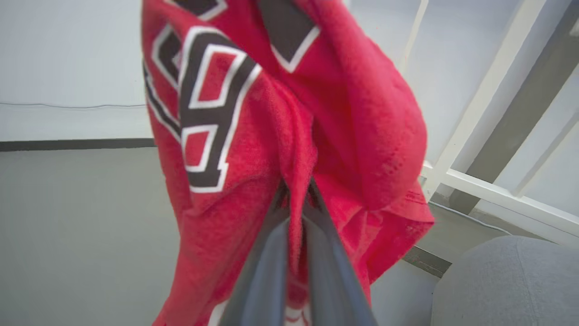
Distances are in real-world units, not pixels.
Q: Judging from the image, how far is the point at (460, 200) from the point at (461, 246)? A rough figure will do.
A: ~24 centimetres
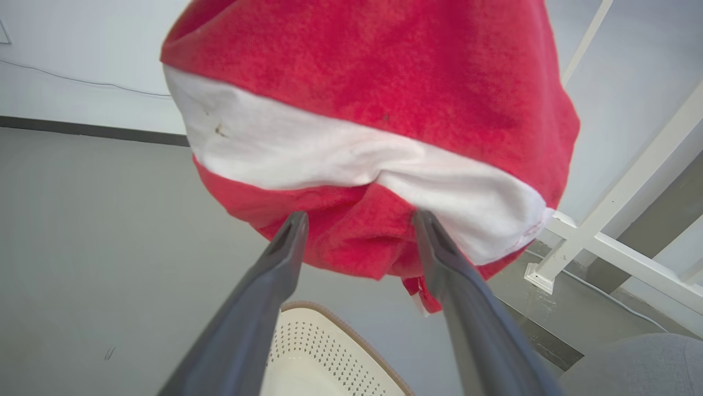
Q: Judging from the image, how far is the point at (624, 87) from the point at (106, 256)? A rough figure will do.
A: ~130 centimetres
